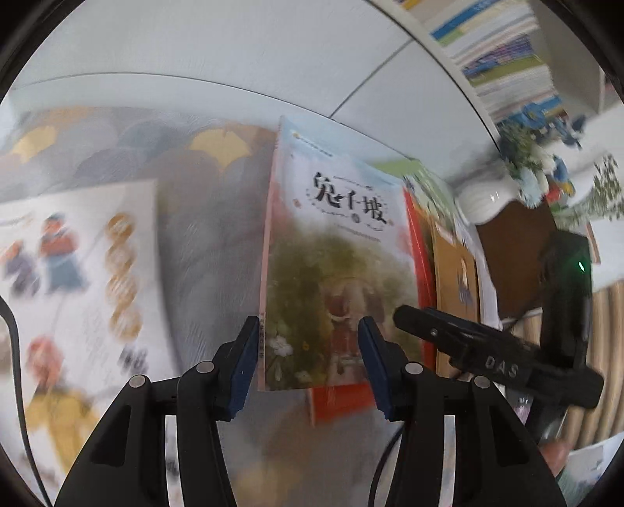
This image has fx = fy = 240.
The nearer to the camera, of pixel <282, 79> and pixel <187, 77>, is pixel <187, 77>.
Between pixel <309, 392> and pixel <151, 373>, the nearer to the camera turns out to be pixel <151, 373>.
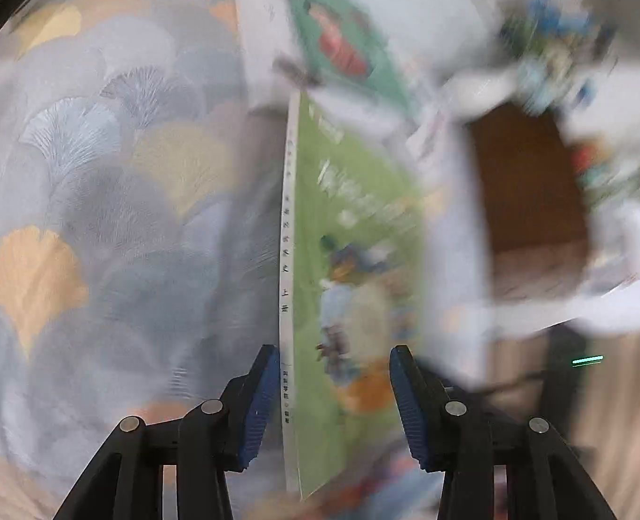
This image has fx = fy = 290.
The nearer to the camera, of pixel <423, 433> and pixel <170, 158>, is pixel <423, 433>.
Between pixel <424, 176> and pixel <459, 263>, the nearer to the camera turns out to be pixel <424, 176>.
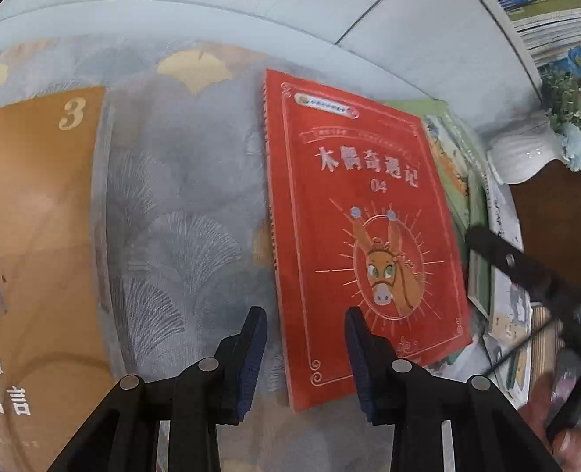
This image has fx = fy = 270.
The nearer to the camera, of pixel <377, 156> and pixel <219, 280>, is pixel <219, 280>.
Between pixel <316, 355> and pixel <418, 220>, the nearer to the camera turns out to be pixel <316, 355>.
